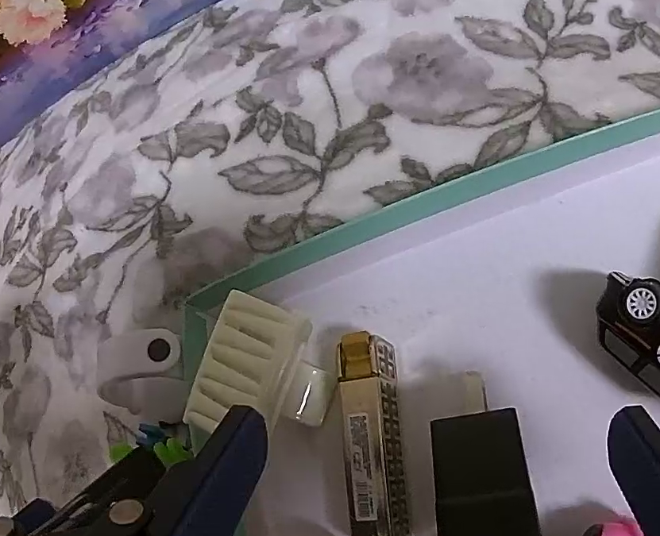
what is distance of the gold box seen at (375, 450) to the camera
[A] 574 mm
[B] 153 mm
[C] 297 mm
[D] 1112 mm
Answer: B
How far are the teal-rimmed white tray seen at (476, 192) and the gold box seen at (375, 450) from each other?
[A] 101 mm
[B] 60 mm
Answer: A
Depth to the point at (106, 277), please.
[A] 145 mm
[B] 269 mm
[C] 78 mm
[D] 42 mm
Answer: B
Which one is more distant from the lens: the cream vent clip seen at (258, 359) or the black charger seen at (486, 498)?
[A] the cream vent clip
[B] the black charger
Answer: A
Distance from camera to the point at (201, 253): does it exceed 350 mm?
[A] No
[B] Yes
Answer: A
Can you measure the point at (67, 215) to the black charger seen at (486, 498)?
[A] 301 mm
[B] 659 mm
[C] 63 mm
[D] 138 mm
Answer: A
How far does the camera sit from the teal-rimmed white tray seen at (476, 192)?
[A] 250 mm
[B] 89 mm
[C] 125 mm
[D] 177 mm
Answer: D
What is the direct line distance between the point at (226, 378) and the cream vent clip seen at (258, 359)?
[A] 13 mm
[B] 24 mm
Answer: A
